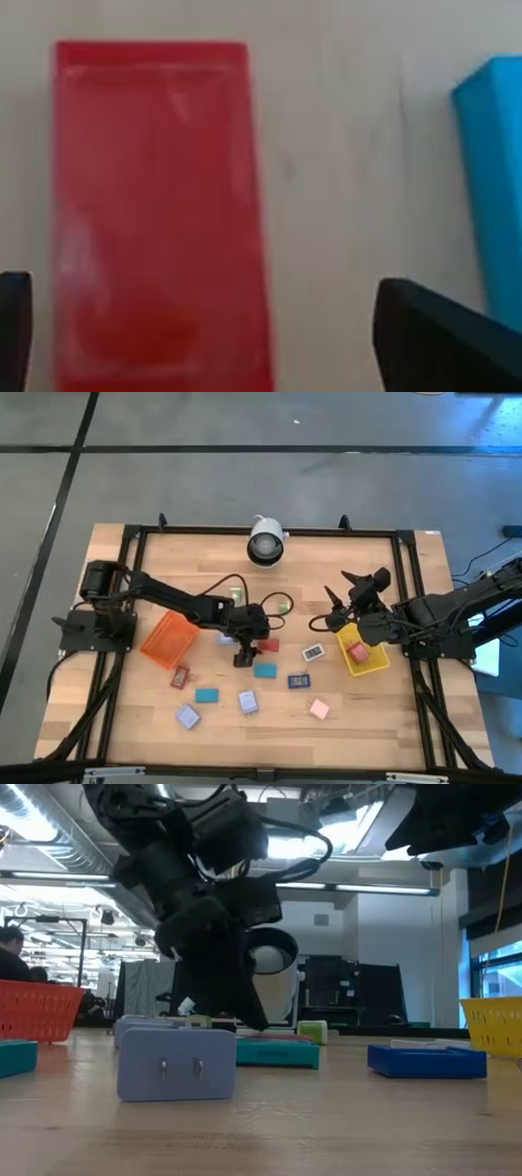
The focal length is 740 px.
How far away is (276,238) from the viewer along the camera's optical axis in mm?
138

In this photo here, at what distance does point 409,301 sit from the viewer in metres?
0.101

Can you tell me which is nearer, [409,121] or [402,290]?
[402,290]

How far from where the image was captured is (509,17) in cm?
15.9

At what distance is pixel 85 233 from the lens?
0.114 metres

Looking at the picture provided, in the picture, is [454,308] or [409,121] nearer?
[454,308]

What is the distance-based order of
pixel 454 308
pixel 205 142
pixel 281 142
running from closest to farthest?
pixel 454 308 → pixel 205 142 → pixel 281 142

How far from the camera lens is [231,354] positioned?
0.116 meters

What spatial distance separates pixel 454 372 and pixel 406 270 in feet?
0.175

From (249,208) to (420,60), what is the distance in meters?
0.054

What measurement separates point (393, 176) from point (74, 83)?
0.063 metres

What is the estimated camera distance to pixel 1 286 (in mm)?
96

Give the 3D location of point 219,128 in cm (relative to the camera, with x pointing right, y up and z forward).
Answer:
(-0.7, 1.1, 12.3)

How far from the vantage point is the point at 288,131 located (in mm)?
143

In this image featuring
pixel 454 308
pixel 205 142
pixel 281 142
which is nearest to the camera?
pixel 454 308

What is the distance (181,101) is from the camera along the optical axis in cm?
12.3

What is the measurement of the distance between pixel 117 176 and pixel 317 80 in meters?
0.049

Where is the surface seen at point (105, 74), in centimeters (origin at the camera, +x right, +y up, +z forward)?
(-2.6, 2.0, 12.1)

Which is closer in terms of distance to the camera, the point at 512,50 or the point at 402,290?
the point at 402,290

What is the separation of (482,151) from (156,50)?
0.062m

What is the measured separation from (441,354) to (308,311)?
0.046 meters

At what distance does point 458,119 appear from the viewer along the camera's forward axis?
0.150m

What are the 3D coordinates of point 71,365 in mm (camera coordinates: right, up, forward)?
(-29, -26, 109)
